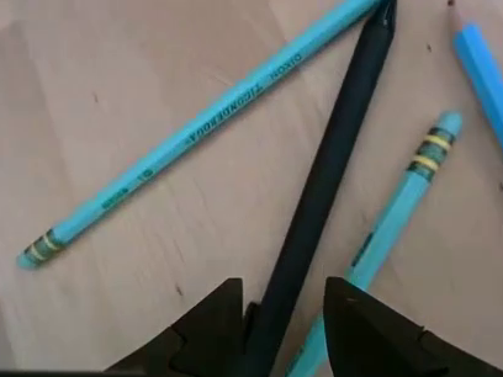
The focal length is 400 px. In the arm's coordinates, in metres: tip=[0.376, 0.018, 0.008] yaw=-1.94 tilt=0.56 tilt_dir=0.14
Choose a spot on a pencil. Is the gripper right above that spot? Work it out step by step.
Pencil: at (392, 211)
Where the gripper would land: (293, 293)
Gap right in the image ~ 0.029 m
Gap up in the image ~ 0.023 m
Image right, in the arm's axes = (cos(yaw), sin(yaw)) = (cos(-1.94), sin(-1.94)) = (-0.361, -0.933)
Image up, in the arm's axes = (-sin(yaw), cos(yaw)) = (0.933, -0.361)
Move = gap right * image right + gap up * image up = 0.029 * (-0.361, -0.933) + 0.023 * (0.933, -0.361) = (0.011, -0.035) m
New position = tip + move = (0.376, 0.018) + (0.011, -0.035) = (0.387, -0.017) m
Length of the move = sqrt(0.011**2 + (-0.035)**2) = 0.037 m
Lined up (within 0.02 m)? 0.037 >= 0.02, so no
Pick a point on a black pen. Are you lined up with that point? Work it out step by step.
Black pen: at (326, 185)
Where the gripper would land: (293, 293)
Gap right in the image ~ 0.010 m
Gap up in the image ~ 0.032 m
Image right, in the arm's axes = (cos(yaw), sin(yaw)) = (cos(-1.94), sin(-1.94)) = (-0.361, -0.933)
Image up, in the arm's axes = (-sin(yaw), cos(yaw)) = (0.933, -0.361)
Move = gap right * image right + gap up * image up = 0.010 * (-0.361, -0.933) + 0.032 * (0.933, -0.361) = (0.026, -0.021) m
New position = tip + move = (0.376, 0.018) + (0.026, -0.021) = (0.402, -0.003) m
Length of the move = sqrt(0.026**2 + (-0.021)**2) = 0.033 m
Lined up (within 0.02 m)? 0.033 >= 0.02, so no
